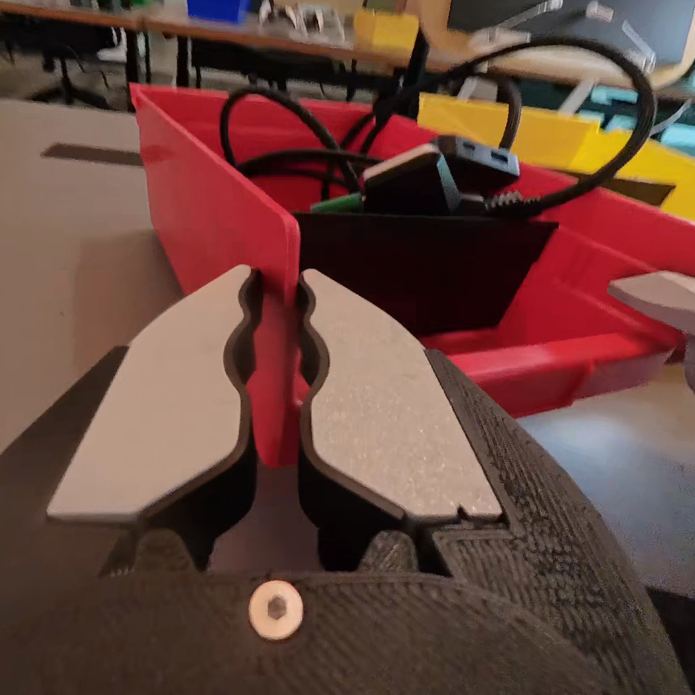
distance camera to the point at [415, 218] (cm): 21.0
closer to camera (the point at [430, 185] vs the point at [393, 589]): point at [393, 589]
sensor-to-point at [671, 414] distance (cm): 31.7
the point at [84, 80]/the point at [82, 17] farther from lens: point at [84, 80]
the point at [496, 526] distance from lens (cm): 7.0
distance between the point at [430, 185] and the point at [671, 414] (cm): 21.8
measured distance the point at [84, 80] to the point at [82, 17] (cm): 262.5
